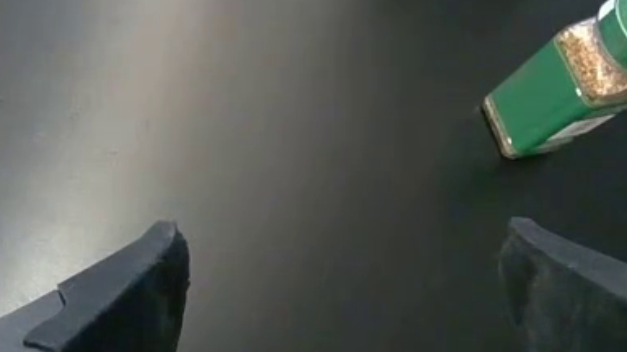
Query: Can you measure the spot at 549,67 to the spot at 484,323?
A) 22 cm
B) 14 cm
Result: B
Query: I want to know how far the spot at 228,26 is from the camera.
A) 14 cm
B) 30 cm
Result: B
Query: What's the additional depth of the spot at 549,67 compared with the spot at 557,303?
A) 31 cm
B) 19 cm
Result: B
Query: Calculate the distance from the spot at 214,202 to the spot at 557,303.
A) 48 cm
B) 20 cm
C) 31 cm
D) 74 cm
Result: B
